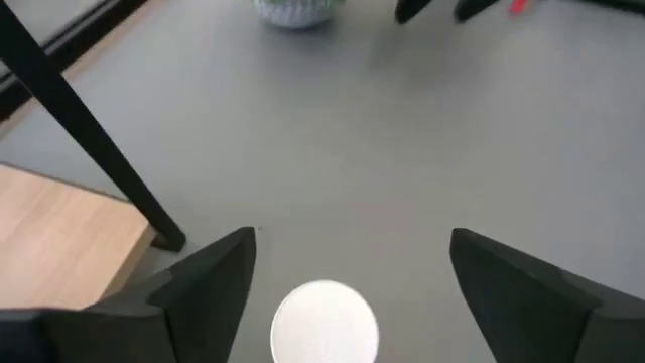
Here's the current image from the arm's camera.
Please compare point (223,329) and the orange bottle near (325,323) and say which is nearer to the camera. point (223,329)
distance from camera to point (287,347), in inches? about 5.1 inches
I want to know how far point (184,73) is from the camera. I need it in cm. about 31.1 centimetres
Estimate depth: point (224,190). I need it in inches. about 9.6 inches
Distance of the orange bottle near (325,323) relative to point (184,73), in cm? about 27.5 centimetres
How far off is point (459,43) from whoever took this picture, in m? about 0.346 metres
